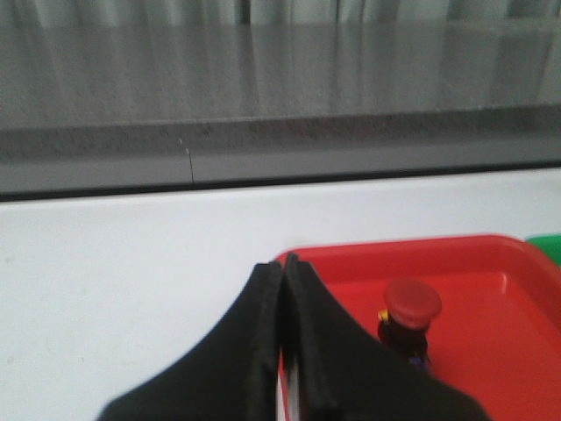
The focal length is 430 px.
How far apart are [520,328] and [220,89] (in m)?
0.474

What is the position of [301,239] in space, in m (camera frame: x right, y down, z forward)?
(0.022, 0.054, 0.481)

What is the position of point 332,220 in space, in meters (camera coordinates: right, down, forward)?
(0.061, 0.035, 0.513)

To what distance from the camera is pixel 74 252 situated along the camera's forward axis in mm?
464

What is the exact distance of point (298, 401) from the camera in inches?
3.02

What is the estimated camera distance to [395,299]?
289mm

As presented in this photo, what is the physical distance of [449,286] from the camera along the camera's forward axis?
411mm

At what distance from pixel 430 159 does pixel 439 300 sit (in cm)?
33.9

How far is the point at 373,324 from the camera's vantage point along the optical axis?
0.370 meters

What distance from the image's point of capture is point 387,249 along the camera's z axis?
0.414 meters

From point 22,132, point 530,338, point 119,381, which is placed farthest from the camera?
point 22,132

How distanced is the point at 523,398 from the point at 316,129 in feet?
1.142

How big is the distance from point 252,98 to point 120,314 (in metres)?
0.330

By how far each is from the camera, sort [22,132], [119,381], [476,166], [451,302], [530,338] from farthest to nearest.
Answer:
[476,166], [22,132], [451,302], [530,338], [119,381]

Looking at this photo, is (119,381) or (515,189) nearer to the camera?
(119,381)

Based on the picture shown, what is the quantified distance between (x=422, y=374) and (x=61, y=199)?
22.69 inches

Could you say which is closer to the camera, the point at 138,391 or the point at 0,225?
the point at 138,391

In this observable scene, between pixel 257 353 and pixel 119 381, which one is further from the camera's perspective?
pixel 119 381

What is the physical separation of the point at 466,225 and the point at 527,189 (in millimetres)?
133

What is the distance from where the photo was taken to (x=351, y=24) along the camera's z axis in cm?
105.3

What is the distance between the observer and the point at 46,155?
0.525 m

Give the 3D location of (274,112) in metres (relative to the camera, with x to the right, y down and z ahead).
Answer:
(-0.008, -0.099, 0.543)

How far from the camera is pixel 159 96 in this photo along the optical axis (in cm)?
60.0
